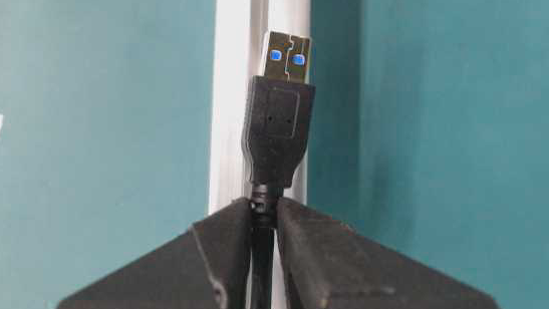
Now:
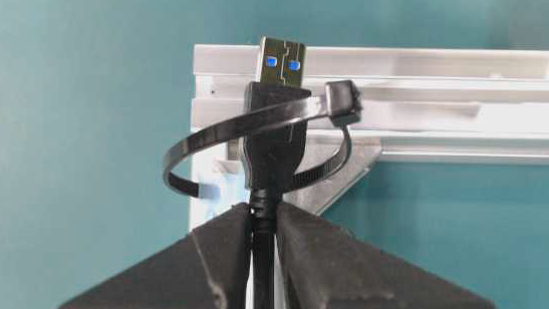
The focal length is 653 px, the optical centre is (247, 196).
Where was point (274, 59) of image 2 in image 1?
moved
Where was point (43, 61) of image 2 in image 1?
out of view
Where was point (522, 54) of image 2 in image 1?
out of view
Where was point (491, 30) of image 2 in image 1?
out of view
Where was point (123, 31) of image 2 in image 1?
out of view
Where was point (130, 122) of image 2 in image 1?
out of view
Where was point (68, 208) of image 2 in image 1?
out of view
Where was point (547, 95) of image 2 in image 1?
out of view
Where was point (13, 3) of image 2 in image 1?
out of view
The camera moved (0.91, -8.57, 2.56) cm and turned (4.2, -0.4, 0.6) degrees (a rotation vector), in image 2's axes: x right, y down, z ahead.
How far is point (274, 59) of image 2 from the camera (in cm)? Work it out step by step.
Match in image 1: it moved, so can't triangulate
Depth by eye ≈ 16.2 cm
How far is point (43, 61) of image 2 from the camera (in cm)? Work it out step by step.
Match in image 1: out of view, so can't triangulate
Depth by eye ≈ 23.6 cm
